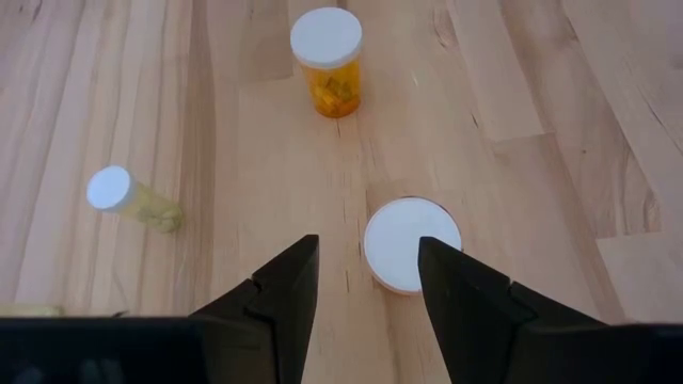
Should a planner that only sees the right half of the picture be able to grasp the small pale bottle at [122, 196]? No
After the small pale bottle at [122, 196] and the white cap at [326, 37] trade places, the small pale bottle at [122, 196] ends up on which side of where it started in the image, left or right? Right
